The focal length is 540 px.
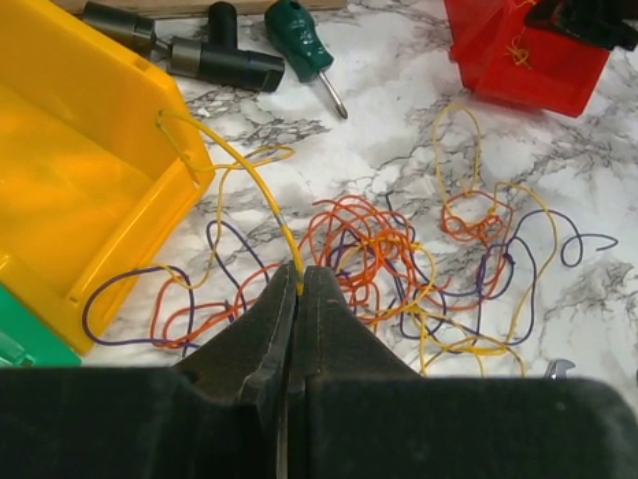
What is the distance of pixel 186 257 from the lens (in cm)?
31.0

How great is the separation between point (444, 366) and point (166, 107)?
23.5 centimetres

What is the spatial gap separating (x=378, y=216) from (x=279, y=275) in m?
0.252

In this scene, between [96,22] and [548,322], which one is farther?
[548,322]

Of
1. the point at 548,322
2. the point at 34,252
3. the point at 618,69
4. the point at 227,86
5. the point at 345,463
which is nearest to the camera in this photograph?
the point at 345,463

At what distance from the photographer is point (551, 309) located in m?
0.414

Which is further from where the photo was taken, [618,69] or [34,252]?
[618,69]

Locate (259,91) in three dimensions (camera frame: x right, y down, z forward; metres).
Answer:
(-0.042, -0.105, 0.373)

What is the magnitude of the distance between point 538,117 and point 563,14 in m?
0.117

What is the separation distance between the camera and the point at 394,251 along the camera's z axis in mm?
373

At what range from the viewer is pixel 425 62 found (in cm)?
46.5

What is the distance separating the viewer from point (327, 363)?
0.265 feet

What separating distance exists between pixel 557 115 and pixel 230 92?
0.335 metres

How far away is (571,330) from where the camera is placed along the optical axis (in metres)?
0.415

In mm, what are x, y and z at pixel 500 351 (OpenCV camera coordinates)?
(128, 78, 378)

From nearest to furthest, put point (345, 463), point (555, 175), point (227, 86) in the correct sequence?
1. point (345, 463)
2. point (227, 86)
3. point (555, 175)

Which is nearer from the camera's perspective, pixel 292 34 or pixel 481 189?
pixel 292 34

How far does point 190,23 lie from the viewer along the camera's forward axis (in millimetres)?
372

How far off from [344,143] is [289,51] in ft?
0.255

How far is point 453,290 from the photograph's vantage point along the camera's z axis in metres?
0.381

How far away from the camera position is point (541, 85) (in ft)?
1.501

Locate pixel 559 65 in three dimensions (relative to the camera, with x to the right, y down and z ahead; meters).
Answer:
(0.229, -0.166, 0.496)

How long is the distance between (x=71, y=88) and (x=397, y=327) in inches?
9.37
